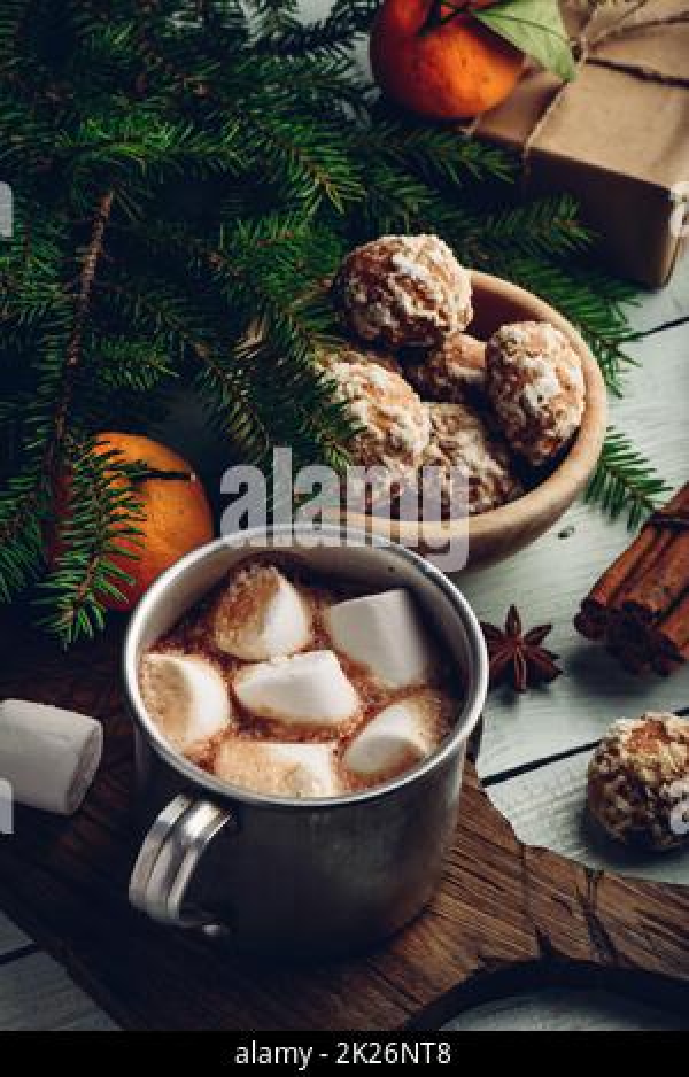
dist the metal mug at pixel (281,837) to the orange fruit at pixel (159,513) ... 0.132 m
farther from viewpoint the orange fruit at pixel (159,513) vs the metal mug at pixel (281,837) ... the orange fruit
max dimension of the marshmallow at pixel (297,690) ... 0.031 m
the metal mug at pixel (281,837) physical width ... 0.079 m
